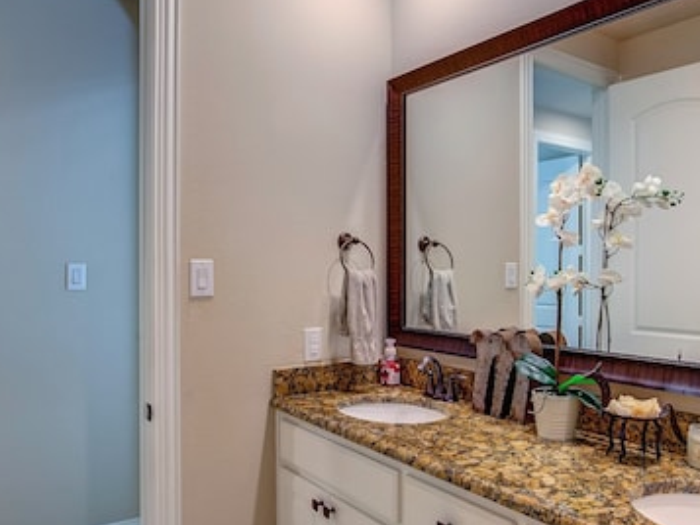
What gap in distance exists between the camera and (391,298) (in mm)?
2283

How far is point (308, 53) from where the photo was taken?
6.96 ft

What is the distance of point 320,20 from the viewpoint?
7.06ft

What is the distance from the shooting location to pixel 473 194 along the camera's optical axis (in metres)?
2.03

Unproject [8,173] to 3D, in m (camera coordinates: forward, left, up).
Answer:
(2.48, 1.39, 0.36)

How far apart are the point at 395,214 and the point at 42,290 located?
4.99 feet

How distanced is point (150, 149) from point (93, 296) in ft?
3.70

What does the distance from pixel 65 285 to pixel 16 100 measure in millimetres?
782

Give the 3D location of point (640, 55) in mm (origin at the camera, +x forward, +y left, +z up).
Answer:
(1552, -722, 515)

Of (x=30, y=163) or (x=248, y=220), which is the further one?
(x=30, y=163)

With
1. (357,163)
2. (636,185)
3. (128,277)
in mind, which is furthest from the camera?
(128,277)

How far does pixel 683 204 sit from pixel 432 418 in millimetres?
927

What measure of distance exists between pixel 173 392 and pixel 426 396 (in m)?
0.81

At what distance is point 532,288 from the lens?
1.67 metres

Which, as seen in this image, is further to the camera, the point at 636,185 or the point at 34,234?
the point at 34,234

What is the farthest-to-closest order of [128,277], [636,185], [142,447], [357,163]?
1. [128,277]
2. [357,163]
3. [142,447]
4. [636,185]

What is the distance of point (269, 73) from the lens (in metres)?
2.03

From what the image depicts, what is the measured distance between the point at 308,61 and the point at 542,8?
770mm

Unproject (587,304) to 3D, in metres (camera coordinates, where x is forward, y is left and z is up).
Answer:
(1.64, -0.63, -0.11)

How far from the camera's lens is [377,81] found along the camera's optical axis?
2291 mm

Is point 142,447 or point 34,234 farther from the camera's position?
point 34,234

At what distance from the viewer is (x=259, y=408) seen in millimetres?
1993

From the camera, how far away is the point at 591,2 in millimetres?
1646
